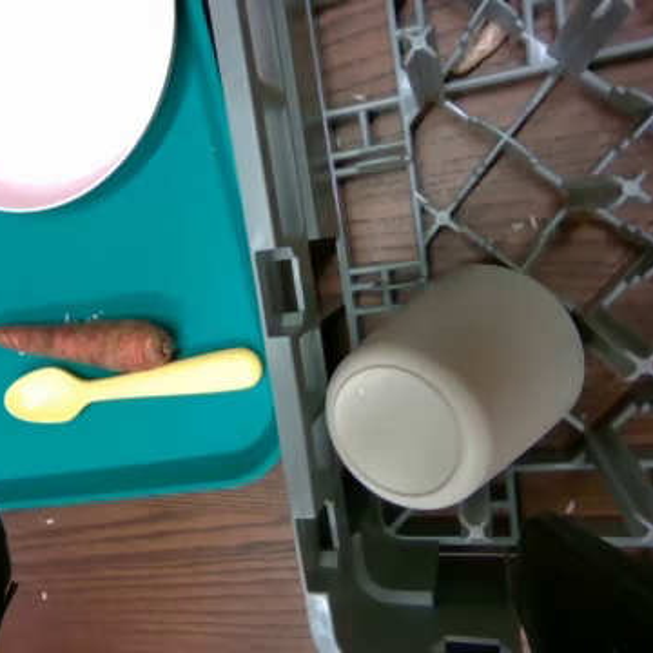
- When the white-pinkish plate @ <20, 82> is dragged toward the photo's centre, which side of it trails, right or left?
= left
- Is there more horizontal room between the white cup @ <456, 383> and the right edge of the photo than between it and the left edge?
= no
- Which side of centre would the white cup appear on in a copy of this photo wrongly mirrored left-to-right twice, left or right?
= right
